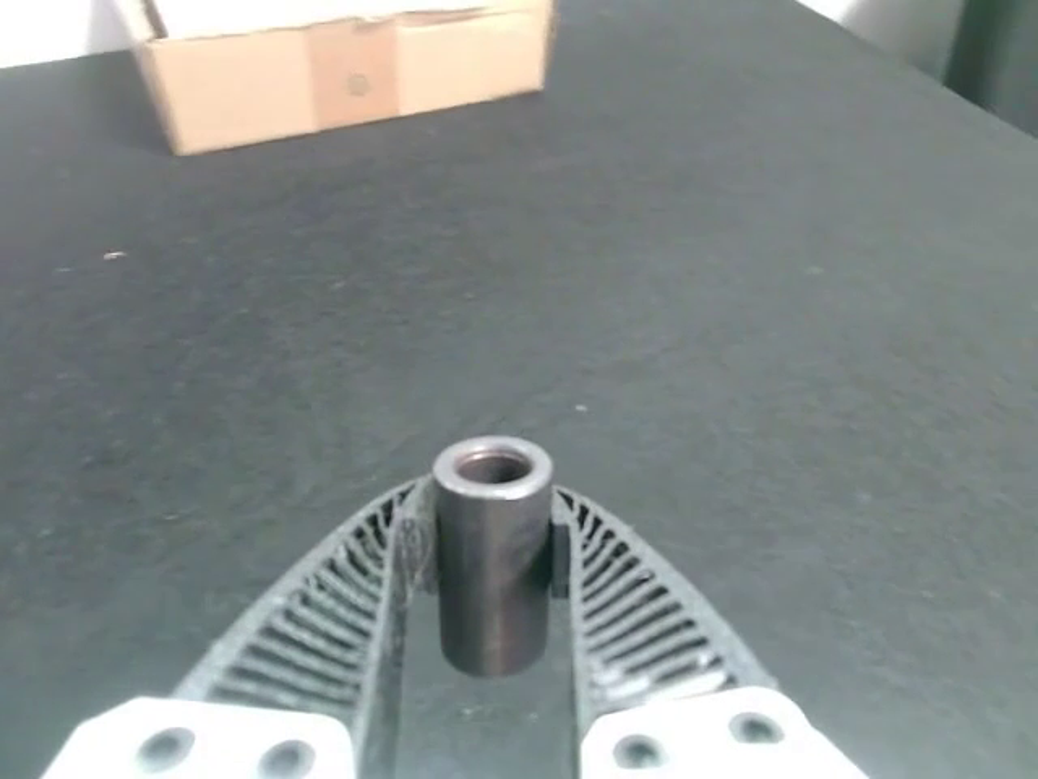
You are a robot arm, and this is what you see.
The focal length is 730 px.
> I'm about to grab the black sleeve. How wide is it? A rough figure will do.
19 mm.
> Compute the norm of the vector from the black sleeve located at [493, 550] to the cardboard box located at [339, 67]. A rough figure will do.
280 mm.
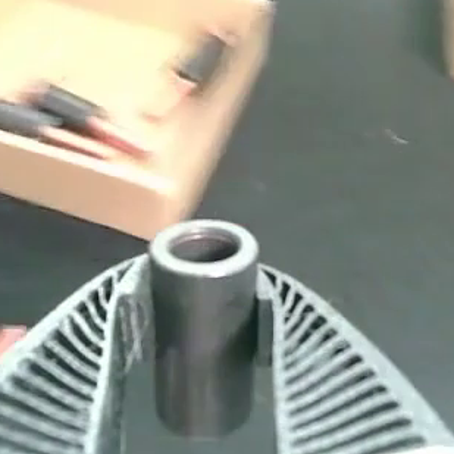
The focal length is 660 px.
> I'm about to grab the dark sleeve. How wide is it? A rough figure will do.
19 mm.
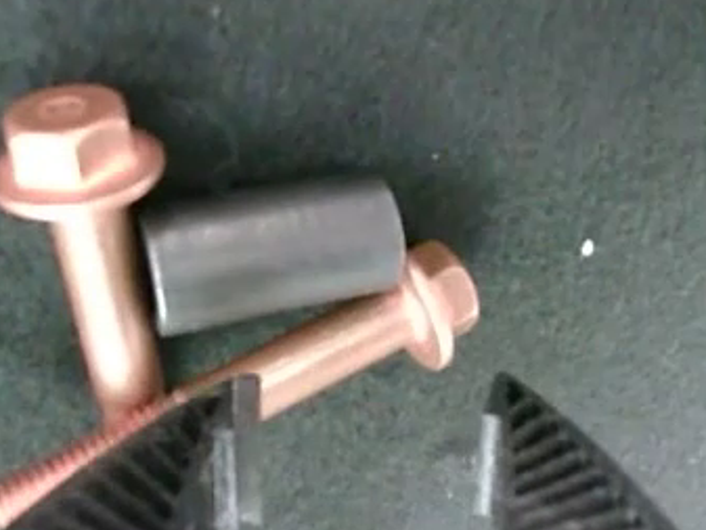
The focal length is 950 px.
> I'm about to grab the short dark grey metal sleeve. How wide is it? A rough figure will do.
18 mm.
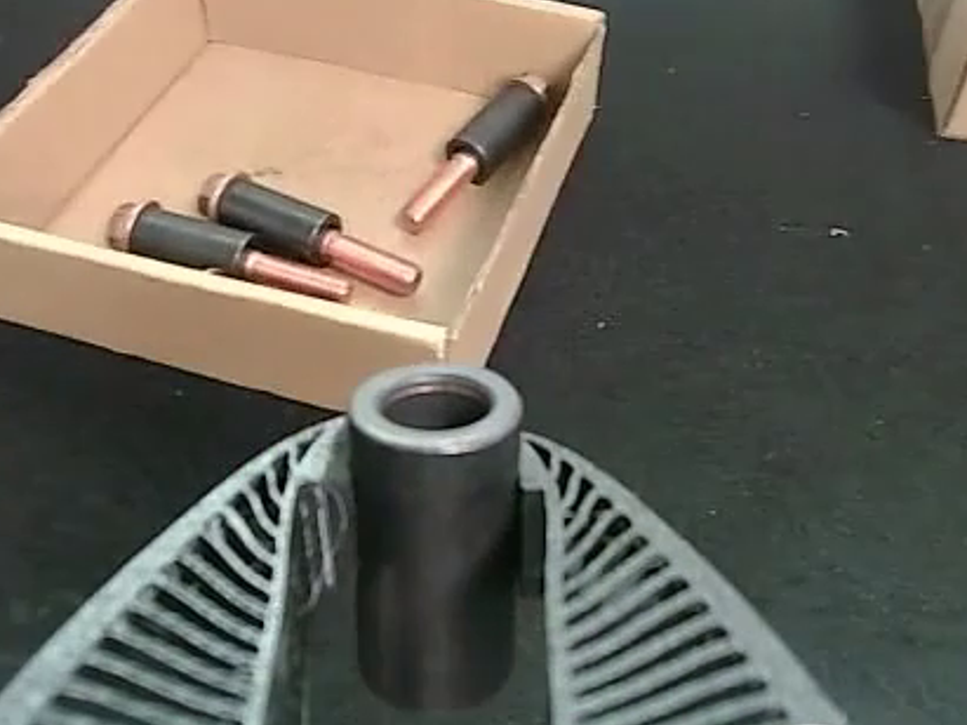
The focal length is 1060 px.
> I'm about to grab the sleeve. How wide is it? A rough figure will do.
18 mm.
